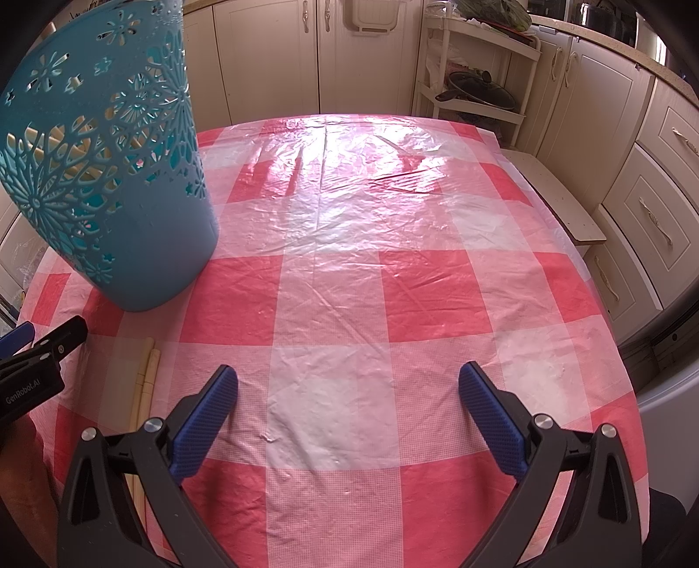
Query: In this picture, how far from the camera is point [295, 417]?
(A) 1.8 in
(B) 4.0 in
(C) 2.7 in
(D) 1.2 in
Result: (B) 4.0 in
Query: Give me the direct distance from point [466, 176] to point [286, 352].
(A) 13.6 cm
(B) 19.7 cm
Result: (B) 19.7 cm
